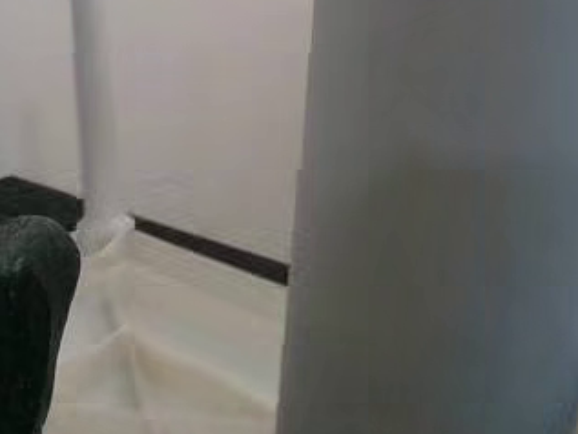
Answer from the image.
the leg at (489, 159) depth (inches): 2.7
straight-line distance the leg at (489, 159) to the spot at pixel (507, 361) (inches): 0.8
direct distance the spot at pixel (484, 263)–the spot at pixel (529, 414) (inches): 0.7
the spot at pixel (507, 361) z-depth (inches): 3.0
the spot at pixel (529, 414) camera range (inches): 3.1
the spot at pixel (489, 159) depth (from camera) (inches): 2.7
depth of the spot at pixel (392, 92) (inches): 2.7
depth at the spot at pixel (484, 263) (inches): 2.8
